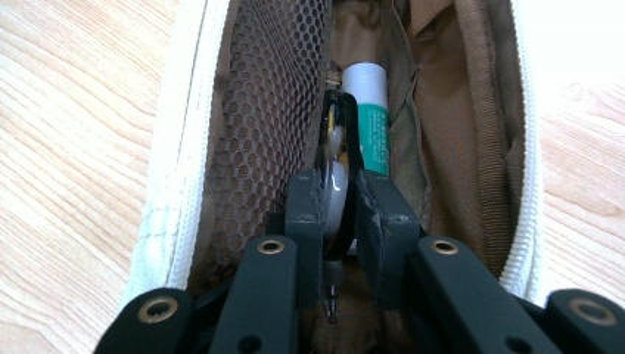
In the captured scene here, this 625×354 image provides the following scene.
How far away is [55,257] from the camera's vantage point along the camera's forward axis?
165 mm

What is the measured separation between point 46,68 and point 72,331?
16.0 centimetres

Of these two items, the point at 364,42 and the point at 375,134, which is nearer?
the point at 375,134

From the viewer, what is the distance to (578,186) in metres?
0.172

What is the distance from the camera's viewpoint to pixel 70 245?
0.167m

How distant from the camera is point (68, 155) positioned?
0.600 ft

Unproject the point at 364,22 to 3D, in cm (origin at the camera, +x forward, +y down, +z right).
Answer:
(19.8, -9.5, 3.3)

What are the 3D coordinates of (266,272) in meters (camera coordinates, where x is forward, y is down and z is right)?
(0.062, 0.018, -0.009)

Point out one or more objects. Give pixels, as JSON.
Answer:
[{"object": "pouch", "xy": [173, 148]}, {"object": "brown mesh pocket", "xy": [267, 111]}]

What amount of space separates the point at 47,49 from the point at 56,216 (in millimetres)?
115

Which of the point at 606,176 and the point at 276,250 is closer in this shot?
the point at 276,250

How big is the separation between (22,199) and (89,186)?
0.036 m

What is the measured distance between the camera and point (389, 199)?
83 millimetres

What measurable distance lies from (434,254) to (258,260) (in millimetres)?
37

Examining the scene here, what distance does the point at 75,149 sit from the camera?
18.4 centimetres

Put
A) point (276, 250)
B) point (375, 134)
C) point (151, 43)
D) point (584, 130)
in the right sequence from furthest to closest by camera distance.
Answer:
1. point (151, 43)
2. point (584, 130)
3. point (375, 134)
4. point (276, 250)

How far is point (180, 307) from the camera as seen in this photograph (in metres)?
0.057

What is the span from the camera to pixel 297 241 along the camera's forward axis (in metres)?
0.075
